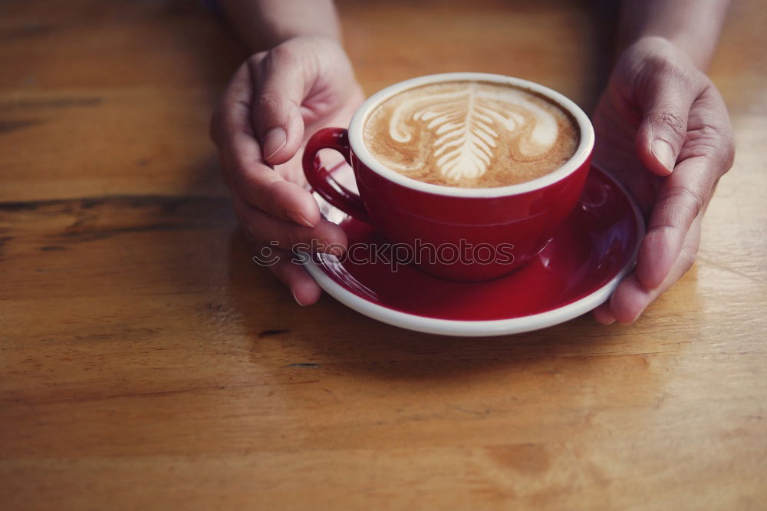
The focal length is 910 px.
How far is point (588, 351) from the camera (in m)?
0.400
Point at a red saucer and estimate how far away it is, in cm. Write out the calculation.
Location: (502, 297)
Endpoints: (325, 290), (636, 251)
Size in the image = √((636 − 325)² + (290 − 251)²) = 313 px
Physical size ≈ 14.5 cm
Depth = focal length × physical size / size in the image = 910 × 14.5 / 313 = 42.2 cm
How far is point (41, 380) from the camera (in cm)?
40.1
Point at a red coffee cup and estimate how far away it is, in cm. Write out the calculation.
Location: (446, 209)
Endpoints: (307, 176), (570, 211)
Size in the image = √((570 − 307)² + (211 − 176)²) = 265 px
Physical size ≈ 11.8 cm
Depth = focal length × physical size / size in the image = 910 × 11.8 / 265 = 40.5 cm
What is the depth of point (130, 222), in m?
0.497
